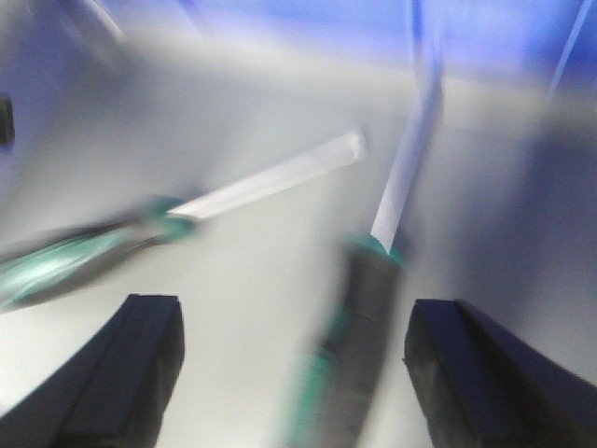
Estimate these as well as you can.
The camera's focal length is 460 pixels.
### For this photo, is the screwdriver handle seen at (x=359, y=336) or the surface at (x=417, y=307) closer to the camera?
surface at (x=417, y=307)

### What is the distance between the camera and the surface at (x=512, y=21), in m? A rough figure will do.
0.20

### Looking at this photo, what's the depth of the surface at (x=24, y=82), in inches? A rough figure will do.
11

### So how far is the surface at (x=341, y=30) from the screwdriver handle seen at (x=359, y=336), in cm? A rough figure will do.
16

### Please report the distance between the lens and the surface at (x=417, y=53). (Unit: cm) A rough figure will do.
24

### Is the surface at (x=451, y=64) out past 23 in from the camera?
no

